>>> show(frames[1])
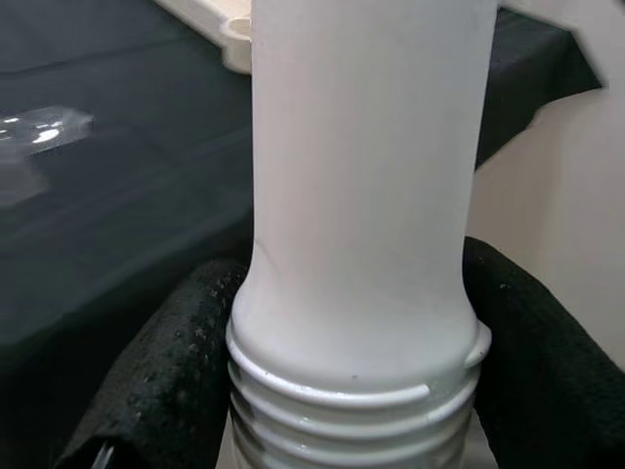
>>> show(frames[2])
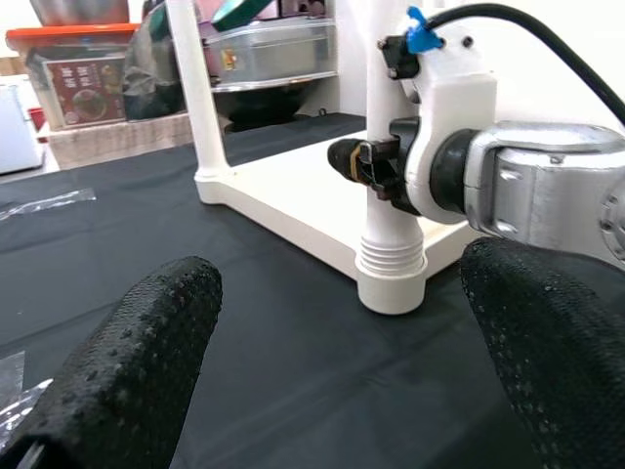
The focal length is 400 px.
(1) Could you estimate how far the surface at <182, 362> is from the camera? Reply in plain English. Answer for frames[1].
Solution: The depth of the surface at <182, 362> is 59 mm.
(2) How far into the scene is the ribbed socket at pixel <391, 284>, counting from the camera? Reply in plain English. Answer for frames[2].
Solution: The ribbed socket at pixel <391, 284> lies at roughly 277 mm from the camera.
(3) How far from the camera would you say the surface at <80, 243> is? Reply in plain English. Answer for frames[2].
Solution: From the lens, the surface at <80, 243> is about 448 mm away.
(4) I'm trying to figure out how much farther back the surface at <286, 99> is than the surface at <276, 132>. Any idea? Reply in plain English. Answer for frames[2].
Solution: Measured from the camera, the surface at <286, 99> sits behind the surface at <276, 132> by 179 mm.
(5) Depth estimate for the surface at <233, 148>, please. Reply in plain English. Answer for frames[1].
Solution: The camera is separated from the surface at <233, 148> by 297 mm.
